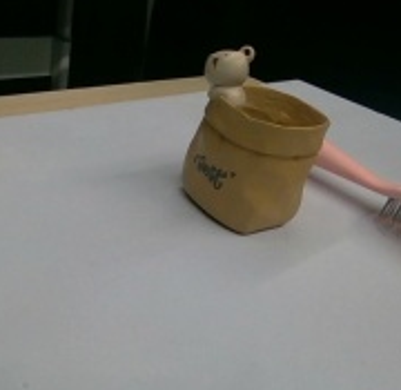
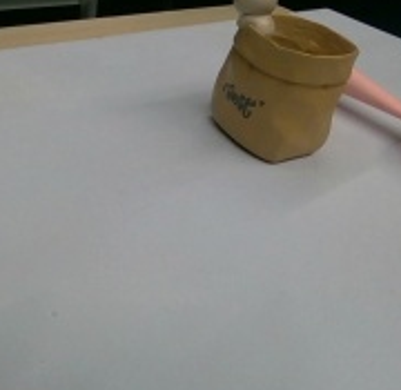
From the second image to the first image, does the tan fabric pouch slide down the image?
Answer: yes
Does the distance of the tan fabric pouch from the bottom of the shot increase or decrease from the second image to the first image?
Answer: decrease
